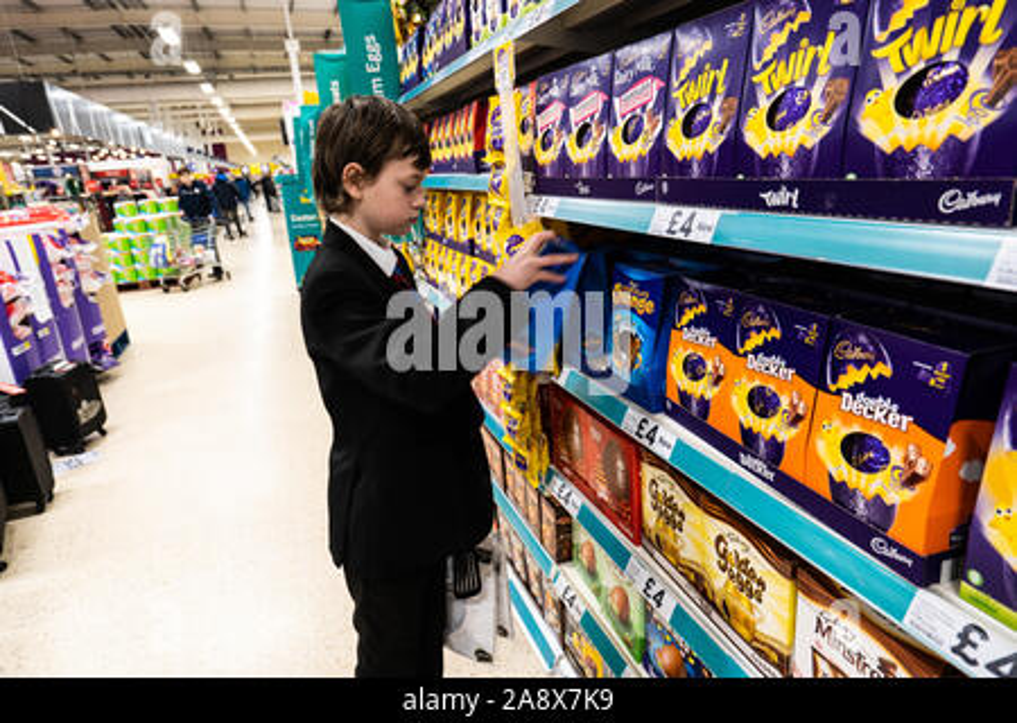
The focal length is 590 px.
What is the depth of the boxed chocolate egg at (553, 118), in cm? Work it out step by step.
Opposite edges: (553, 73), (549, 180)
Actual size ≈ 23.4 cm
Apparent size = √((553 − 549)² + (180 − 73)²) = 107 px
Depth = focal length × actual size / apparent size = 590 × 23.4 / 107 = 129.0 cm
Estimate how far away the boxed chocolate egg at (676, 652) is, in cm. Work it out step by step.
Opposite edges: (647, 610), (707, 677)
Actual size ≈ 19.7 cm
Apparent size = √((707 − 647)² + (677 − 610)²) = 90 px
Depth = focal length × actual size / apparent size = 590 × 19.7 / 90 = 129.1 cm
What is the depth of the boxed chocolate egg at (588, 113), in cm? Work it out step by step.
Opposite edges: (590, 58), (582, 191)
Actual size ≈ 25.6 cm
Apparent size = √((590 − 582)² + (191 − 58)²) = 133 px
Depth = focal length × actual size / apparent size = 590 × 25.6 / 133 = 113.6 cm
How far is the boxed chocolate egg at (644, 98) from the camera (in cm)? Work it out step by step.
Opposite edges: (645, 39), (633, 180)
Actual size ≈ 23.8 cm
Apparent size = √((645 − 633)² + (180 − 39)²) = 142 px
Depth = focal length × actual size / apparent size = 590 × 23.8 / 142 = 98.9 cm
